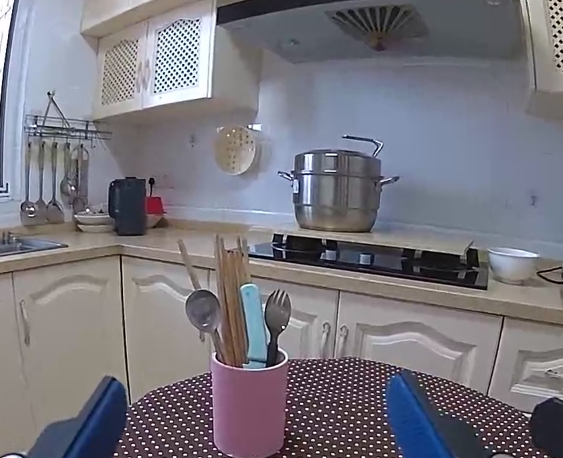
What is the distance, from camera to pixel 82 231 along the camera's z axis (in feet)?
5.694

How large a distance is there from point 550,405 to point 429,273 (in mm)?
985

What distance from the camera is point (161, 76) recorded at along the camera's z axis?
1.604 metres

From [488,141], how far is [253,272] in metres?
0.933

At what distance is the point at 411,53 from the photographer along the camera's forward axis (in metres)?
1.408

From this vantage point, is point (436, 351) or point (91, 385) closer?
point (436, 351)

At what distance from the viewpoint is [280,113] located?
66.96 inches

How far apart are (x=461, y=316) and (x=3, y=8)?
2.208 metres

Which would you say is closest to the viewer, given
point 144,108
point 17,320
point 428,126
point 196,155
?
point 17,320

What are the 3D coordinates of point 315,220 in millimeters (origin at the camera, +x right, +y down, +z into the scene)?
(104, -26, 1259)

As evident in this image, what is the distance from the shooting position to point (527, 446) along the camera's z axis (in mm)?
392

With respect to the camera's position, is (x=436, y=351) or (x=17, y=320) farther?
(x=17, y=320)

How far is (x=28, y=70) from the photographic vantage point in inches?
59.00

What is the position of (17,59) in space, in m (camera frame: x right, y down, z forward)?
(-1.156, -0.800, 1.475)

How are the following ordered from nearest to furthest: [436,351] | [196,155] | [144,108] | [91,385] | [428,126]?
[436,351]
[91,385]
[428,126]
[144,108]
[196,155]

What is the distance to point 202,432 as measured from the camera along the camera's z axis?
43.9cm

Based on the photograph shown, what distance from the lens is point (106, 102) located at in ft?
5.814

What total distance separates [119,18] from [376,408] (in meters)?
1.826

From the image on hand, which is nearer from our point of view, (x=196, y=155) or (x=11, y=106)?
(x=11, y=106)

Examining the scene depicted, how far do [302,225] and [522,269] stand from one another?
2.195ft

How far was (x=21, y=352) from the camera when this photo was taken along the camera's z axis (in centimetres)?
102.8

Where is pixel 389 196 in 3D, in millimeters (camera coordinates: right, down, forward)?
(401, -125, 1502)

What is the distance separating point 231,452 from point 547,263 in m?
1.260
